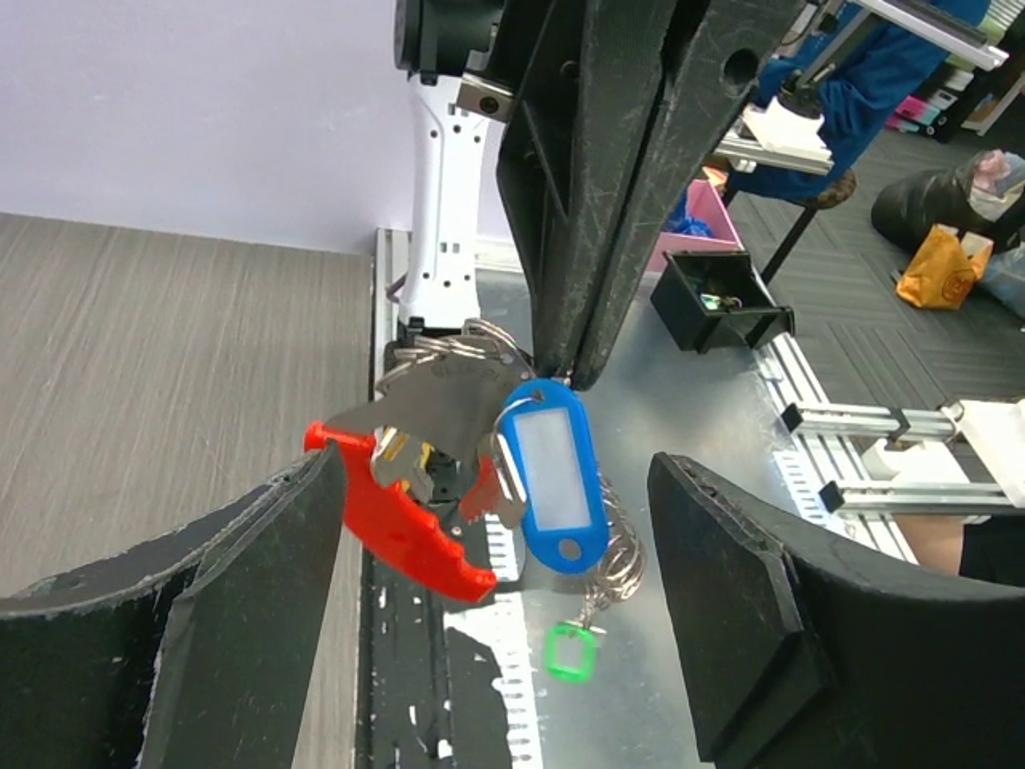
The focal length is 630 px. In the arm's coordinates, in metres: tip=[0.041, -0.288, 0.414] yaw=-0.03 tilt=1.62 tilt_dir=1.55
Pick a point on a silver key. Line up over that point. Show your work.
Silver key: pixel (436, 420)
Going straight down, the gripper lands at: (492, 485)
Error right in the picture ≈ -0.015 m
Error up in the picture ≈ 0.020 m
Picture right, in the arm's axes = (cos(yaw), sin(yaw)) = (cos(-0.03), sin(-0.03)) = (1.000, -0.030)
Picture up, in the arm's axes = (-sin(yaw), cos(yaw)) = (0.030, 1.000)
Move = error right × picture right + error up × picture up = -0.015 × (1.000, -0.030) + 0.020 × (0.030, 1.000) = (-0.014, 0.020) m
New position = tip + move = (0.041, -0.288) + (-0.014, 0.020) = (0.027, -0.268) m
Length of the move = √((-0.014)² + 0.020²) = 0.024 m
Already lined up (within 0.02 m)? 0.024 ≥ 0.02, so no
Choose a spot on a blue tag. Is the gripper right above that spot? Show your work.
Blue tag: pixel (550, 481)
Going straight down, the gripper lands at: (492, 485)
Error right in the picture ≈ 0.013 m
Error up in the picture ≈ -0.002 m
Picture right, in the arm's axes = (cos(yaw), sin(yaw)) = (cos(-0.03), sin(-0.03)) = (1.000, -0.030)
Picture up, in the arm's axes = (-sin(yaw), cos(yaw)) = (0.030, 1.000)
Move = error right × picture right + error up × picture up = 0.013 × (1.000, -0.030) + (-0.002) × (0.030, 1.000) = (0.013, -0.002) m
New position = tip + move = (0.041, -0.288) + (0.013, -0.002) = (0.054, -0.290) m
Length of the move = √(0.013² + (-0.002)²) = 0.013 m
Lined up (within 0.02 m)? 0.013 < 0.02, so yes
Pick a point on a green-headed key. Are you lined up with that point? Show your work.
Green-headed key: pixel (569, 652)
Going straight down, the gripper lands at: (492, 485)
Error right in the picture ≈ 0.146 m
Error up in the picture ≈ 0.103 m (measured in the arm's xy plane; from this camera angle, the point appears below the landing spot)
Picture right, in the arm's axes = (cos(yaw), sin(yaw)) = (cos(-0.03), sin(-0.03)) = (1.000, -0.030)
Picture up, in the arm's axes = (-sin(yaw), cos(yaw)) = (0.030, 1.000)
Move = error right × picture right + error up × picture up = 0.146 × (1.000, -0.030) + 0.103 × (0.030, 1.000) = (0.149, 0.099) m
New position = tip + move = (0.041, -0.288) + (0.149, 0.099) = (0.190, -0.189) m
Length of the move = √(0.149² + 0.099²) = 0.179 m
Lined up (within 0.02 m)? 0.179 ≥ 0.02, so no
